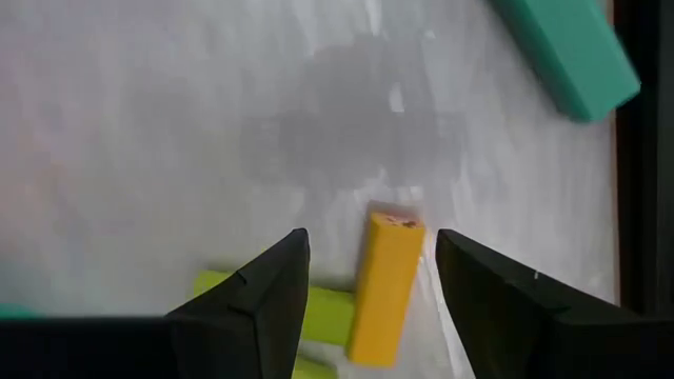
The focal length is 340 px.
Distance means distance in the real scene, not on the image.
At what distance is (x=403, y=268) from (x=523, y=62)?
105 millimetres

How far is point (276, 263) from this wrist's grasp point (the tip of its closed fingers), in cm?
3.9

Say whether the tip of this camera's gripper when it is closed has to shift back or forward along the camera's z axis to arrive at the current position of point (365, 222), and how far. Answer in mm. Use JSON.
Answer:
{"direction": "forward", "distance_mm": 59}

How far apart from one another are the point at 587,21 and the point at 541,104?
3.6cm

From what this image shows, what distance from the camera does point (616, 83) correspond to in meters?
0.13

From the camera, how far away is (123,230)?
0.17m

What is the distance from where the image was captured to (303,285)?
9.4 centimetres

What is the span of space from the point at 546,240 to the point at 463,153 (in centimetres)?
6.4

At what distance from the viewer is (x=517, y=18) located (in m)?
0.13

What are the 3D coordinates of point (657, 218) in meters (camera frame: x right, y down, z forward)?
(0.148, 0.013, 0.156)

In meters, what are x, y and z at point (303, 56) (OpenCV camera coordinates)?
(-0.014, -0.057, 0.146)

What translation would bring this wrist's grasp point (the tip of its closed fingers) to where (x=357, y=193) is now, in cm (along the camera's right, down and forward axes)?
(-0.1, -1.7, 5.5)

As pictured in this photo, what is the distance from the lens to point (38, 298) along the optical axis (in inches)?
7.09

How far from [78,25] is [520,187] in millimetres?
210

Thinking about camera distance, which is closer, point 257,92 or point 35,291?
point 257,92

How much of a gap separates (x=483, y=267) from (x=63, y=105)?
18.1 centimetres

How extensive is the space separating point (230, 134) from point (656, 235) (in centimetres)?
20.5

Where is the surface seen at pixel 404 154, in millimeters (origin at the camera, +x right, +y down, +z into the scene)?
(31, -17, 159)

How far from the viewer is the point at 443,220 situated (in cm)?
16.8

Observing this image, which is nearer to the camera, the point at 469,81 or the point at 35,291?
the point at 469,81

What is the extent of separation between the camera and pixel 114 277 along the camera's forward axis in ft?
0.58

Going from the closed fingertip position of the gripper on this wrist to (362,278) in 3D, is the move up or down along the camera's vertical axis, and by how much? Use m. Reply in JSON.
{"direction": "down", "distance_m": 0.024}

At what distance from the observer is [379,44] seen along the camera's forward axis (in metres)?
0.14

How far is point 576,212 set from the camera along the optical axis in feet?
0.55

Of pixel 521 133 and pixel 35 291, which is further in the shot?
pixel 35 291
